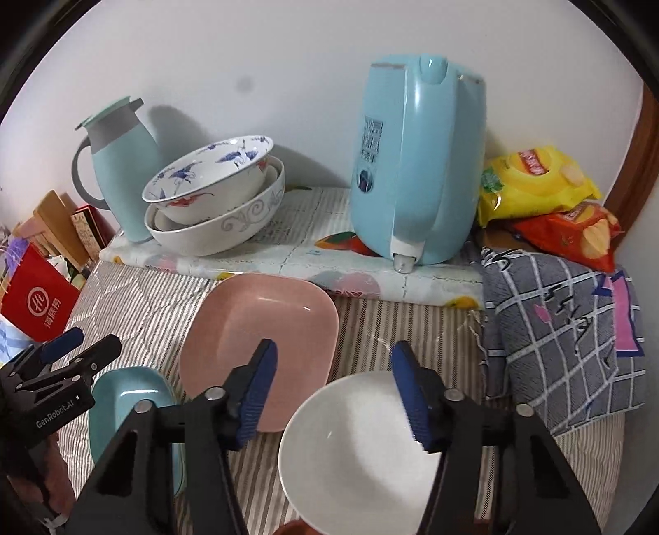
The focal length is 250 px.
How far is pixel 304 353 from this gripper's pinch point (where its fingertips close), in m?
0.107

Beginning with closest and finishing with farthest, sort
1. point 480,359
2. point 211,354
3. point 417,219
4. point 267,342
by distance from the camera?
point 267,342 < point 417,219 < point 480,359 < point 211,354

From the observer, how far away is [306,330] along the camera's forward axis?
0.239m

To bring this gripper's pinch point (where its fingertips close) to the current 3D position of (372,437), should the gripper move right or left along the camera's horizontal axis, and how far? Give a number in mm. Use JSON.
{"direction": "right", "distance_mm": 28}

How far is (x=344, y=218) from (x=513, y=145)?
27.7cm

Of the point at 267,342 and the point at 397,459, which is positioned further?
the point at 397,459

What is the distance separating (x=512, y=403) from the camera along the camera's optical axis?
6.91 inches

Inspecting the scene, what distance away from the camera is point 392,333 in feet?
0.761

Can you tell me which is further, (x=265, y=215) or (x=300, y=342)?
(x=265, y=215)

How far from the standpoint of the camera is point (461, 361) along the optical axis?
0.209 metres

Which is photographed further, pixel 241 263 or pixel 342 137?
pixel 342 137

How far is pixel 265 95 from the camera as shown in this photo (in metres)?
0.269

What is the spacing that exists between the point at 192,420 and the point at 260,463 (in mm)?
161

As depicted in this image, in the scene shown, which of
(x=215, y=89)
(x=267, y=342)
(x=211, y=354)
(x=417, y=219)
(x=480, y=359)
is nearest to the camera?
(x=267, y=342)

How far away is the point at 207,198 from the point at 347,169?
21.6cm

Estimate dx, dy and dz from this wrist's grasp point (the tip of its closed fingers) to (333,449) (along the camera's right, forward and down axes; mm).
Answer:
(-2, 30, 90)

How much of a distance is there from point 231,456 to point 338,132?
397 millimetres

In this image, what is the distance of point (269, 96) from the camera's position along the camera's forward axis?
0.890ft

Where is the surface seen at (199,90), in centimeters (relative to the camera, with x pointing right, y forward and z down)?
(-19.9, 25.6, -28.2)

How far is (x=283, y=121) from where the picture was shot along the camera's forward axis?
30.1 centimetres

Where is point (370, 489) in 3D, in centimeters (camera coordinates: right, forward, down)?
(2.7, 14.2, 15.7)

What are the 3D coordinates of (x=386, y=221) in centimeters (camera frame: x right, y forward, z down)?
(4.8, 22.9, -5.5)

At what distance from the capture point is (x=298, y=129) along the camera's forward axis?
0.311 metres

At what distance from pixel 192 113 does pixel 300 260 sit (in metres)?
0.306

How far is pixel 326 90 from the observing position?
260 millimetres

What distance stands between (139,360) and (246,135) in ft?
1.129

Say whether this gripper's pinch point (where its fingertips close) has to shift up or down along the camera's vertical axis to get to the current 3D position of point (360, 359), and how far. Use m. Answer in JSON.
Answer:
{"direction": "down", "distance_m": 0.034}
